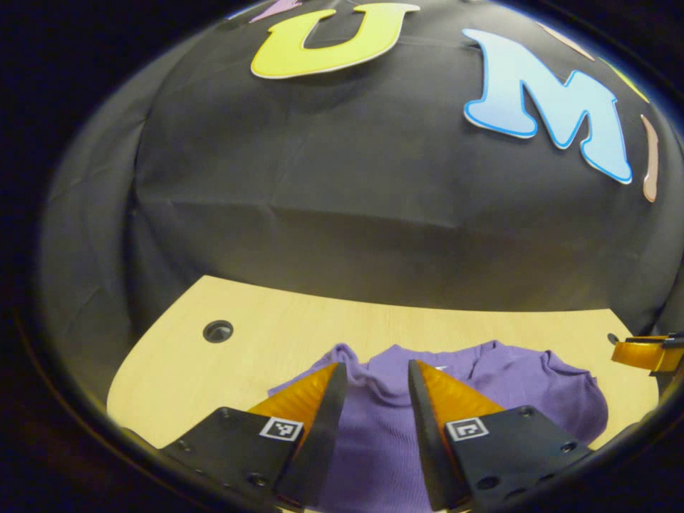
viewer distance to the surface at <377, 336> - 32.8 centimetres
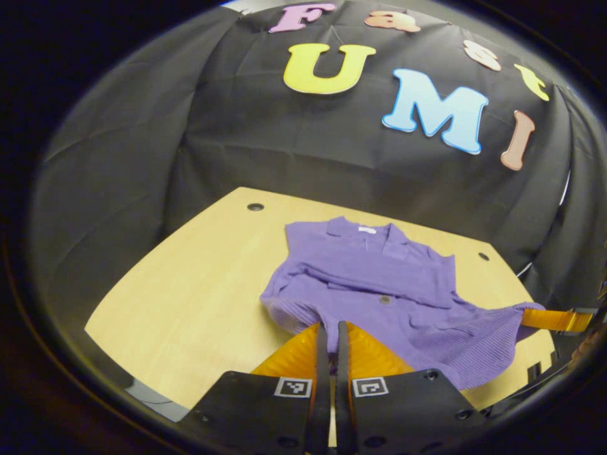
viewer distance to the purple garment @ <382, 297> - 37.1 centimetres
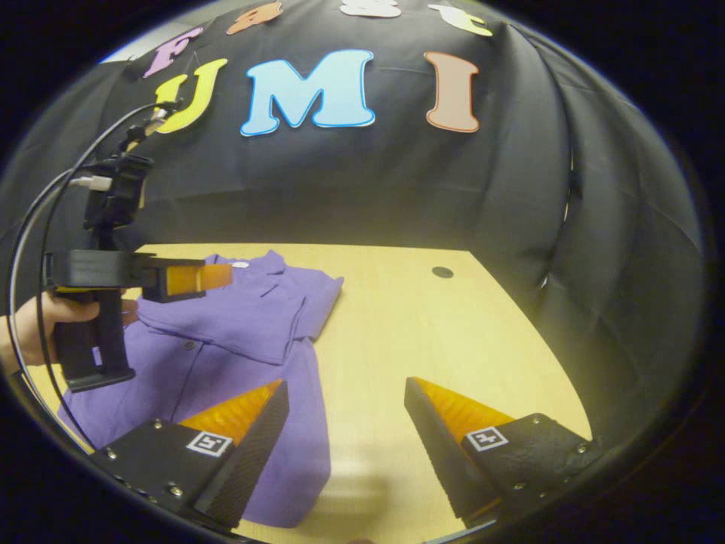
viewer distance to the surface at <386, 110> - 45.7 centimetres
